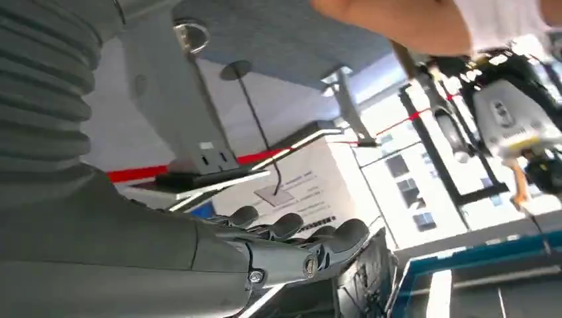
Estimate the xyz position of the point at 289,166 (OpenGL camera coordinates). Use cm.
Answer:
(15.8, -11.1, -579.8)

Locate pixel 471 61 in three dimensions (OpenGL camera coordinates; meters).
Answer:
(1.056, 0.555, -1.578)

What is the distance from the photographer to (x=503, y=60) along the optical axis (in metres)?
1.496

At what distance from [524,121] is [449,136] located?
13.94 inches

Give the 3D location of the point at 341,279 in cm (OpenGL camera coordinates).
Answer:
(50.2, -99.2, -238.4)

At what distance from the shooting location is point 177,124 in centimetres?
107.3

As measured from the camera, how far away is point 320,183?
5458 mm

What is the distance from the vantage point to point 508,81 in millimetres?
1389

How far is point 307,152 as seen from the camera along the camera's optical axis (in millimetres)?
5666

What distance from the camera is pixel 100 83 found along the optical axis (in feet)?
6.006

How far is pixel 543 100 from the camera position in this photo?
1347 mm

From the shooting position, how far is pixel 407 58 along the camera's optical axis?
6.606 ft

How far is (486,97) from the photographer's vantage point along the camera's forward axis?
4.792 feet
